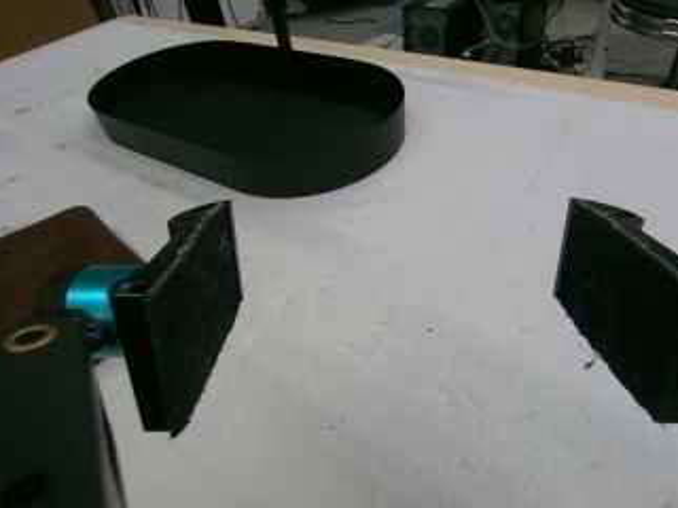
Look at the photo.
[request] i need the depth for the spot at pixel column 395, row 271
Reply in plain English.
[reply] Around 24.3 cm.
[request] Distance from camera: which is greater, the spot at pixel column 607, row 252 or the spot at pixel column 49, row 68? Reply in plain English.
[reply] I'd go with the spot at pixel column 49, row 68.
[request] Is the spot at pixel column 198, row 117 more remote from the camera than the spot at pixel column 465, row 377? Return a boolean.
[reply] True
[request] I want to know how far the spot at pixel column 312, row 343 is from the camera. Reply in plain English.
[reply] That's 21.7 cm.
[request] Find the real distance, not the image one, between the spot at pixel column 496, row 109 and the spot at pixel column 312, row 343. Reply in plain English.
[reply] About 24.6 cm apart.
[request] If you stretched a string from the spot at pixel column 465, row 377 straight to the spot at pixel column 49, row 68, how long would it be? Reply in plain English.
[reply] About 61.4 cm, straight-line.
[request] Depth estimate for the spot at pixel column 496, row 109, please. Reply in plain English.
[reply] 35.2 cm or so.
